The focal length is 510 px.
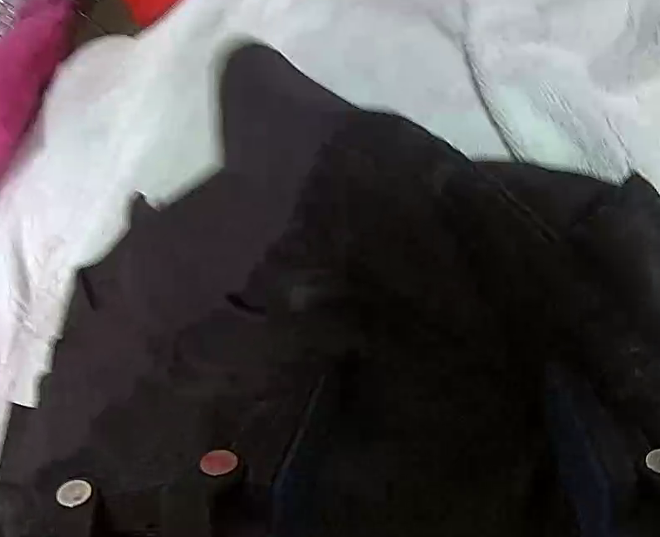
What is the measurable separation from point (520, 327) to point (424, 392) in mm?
28

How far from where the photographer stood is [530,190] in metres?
0.127

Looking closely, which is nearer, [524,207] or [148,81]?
[524,207]

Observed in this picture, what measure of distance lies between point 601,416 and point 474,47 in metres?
0.152

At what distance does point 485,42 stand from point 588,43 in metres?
0.042

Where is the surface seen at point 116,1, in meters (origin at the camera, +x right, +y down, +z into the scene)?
(-0.379, -0.425, 0.719)

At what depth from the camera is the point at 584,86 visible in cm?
14.7

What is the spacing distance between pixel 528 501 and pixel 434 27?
18.7 cm

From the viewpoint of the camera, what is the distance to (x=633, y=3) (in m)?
0.142

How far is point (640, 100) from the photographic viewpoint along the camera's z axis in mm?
134

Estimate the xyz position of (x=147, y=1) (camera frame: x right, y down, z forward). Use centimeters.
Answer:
(-25.4, -33.3, 57.0)

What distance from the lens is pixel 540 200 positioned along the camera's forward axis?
12.4cm

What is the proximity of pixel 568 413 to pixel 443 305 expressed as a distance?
0.049 metres

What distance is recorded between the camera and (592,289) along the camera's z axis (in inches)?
4.16

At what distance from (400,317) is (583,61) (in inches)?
4.28

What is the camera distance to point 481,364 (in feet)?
0.385

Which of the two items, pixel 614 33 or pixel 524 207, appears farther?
pixel 614 33

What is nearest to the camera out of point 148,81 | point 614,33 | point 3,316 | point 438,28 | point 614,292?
point 614,292

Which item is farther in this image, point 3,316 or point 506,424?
point 3,316

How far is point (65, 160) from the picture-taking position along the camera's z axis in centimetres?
49.7

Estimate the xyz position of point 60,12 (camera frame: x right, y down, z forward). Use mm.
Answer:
(-448, -378, 652)

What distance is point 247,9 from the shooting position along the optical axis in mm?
352

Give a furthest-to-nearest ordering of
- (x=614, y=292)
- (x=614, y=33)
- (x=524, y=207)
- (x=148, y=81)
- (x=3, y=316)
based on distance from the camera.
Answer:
(x=3, y=316) > (x=148, y=81) > (x=614, y=33) > (x=524, y=207) > (x=614, y=292)
